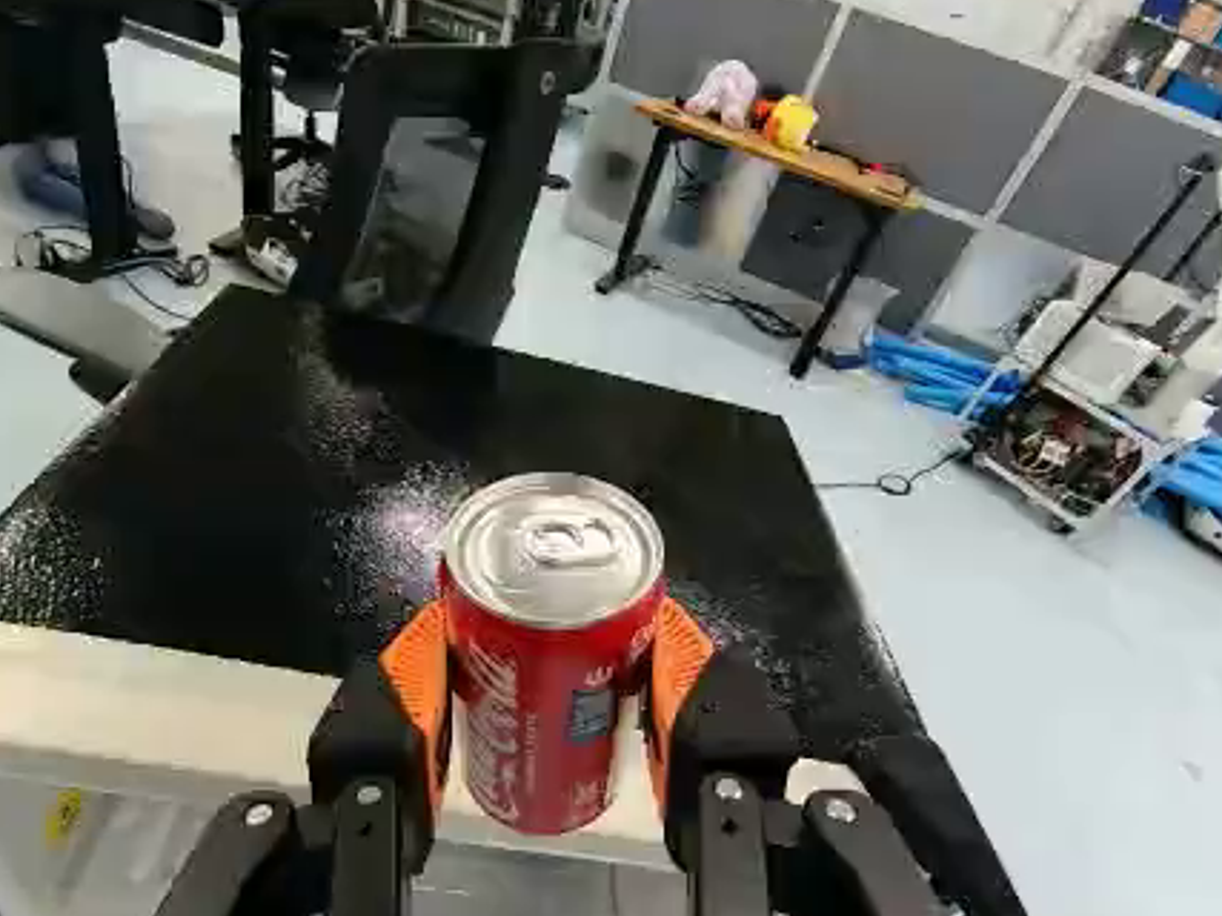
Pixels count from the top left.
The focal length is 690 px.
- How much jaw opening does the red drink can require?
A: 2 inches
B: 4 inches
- A: 2 inches
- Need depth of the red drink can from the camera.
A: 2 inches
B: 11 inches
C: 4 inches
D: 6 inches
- D: 6 inches
